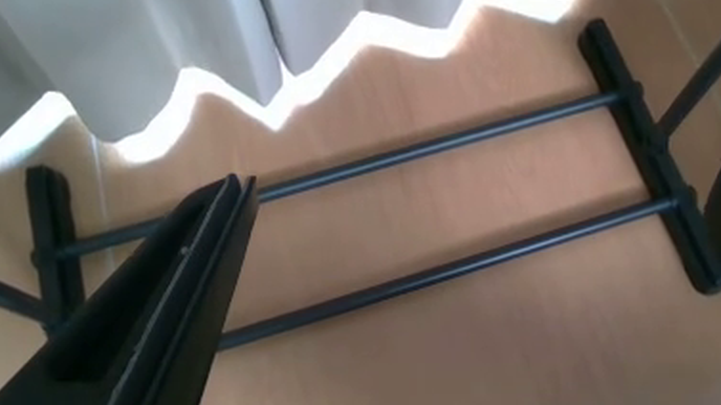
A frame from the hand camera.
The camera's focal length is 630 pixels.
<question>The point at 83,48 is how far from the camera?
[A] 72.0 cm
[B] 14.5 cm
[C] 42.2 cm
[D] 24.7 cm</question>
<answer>[A] 72.0 cm</answer>
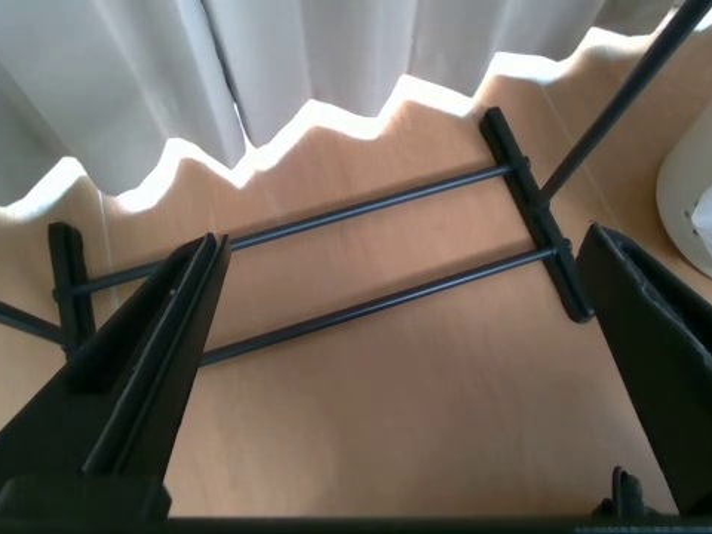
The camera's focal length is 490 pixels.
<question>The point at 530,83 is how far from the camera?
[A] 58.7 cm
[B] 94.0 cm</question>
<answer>[B] 94.0 cm</answer>
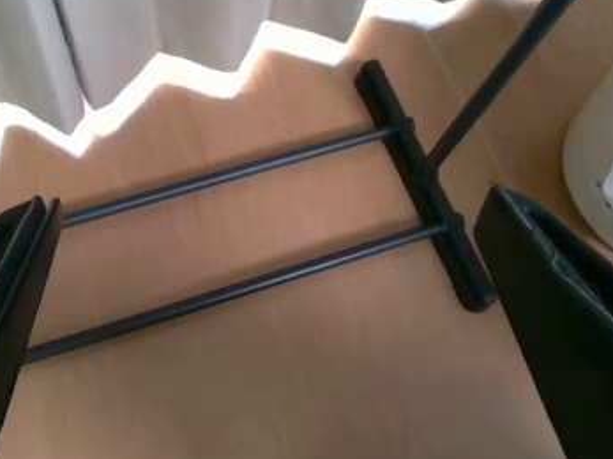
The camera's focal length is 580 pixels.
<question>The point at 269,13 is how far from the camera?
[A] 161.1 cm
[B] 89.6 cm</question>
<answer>[B] 89.6 cm</answer>
